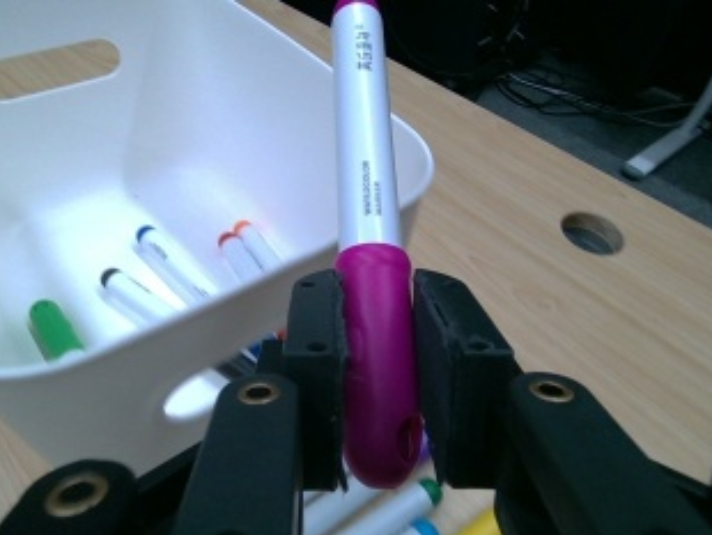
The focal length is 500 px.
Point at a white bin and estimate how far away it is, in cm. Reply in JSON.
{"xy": [8, 189], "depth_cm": 32.7}
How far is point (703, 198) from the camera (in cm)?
151.8
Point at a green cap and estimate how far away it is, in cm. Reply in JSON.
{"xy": [53, 331], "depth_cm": 27.7}
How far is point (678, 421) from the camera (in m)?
0.290
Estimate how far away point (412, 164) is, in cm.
20.5
